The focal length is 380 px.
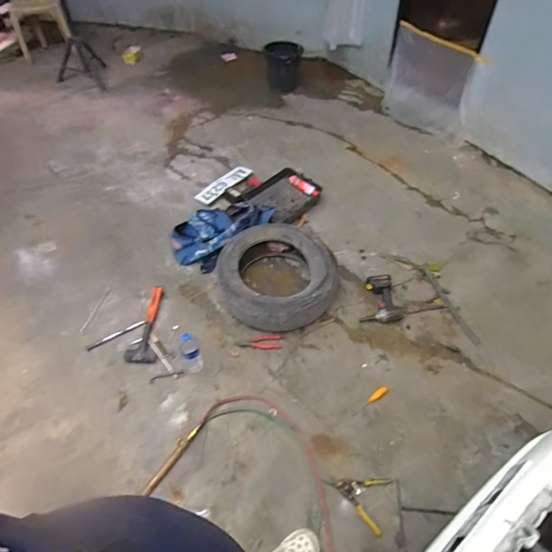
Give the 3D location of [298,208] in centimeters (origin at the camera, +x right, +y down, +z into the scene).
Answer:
(12.0, -35.6, 200.7)

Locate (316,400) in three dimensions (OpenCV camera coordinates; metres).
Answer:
(0.158, 0.479, 1.468)

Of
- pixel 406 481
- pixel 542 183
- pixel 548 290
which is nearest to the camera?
pixel 406 481

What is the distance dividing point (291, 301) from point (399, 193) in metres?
1.050

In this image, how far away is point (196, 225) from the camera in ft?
6.011

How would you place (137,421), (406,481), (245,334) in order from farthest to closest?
(245,334) → (137,421) → (406,481)

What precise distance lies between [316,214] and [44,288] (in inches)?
53.27

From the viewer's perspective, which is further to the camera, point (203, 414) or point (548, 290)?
point (548, 290)

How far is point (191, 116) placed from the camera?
2476 mm

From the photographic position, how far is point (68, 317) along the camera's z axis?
5.357ft

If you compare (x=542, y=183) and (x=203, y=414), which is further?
(x=542, y=183)

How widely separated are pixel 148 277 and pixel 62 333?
0.419 metres

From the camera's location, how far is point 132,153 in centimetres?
217.9

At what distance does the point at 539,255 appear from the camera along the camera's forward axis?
1919 mm

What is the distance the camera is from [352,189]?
217.3cm

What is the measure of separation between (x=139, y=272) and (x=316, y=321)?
0.847 m

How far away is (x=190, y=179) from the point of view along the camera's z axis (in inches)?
83.88

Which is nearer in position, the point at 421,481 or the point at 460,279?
the point at 421,481

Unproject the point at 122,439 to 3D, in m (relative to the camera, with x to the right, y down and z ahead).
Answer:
(-0.551, 0.588, 1.366)

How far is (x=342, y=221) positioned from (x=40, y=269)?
148.5cm

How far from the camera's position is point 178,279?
1796 millimetres

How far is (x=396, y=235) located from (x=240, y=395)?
1125 millimetres

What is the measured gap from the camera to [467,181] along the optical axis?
2278 mm
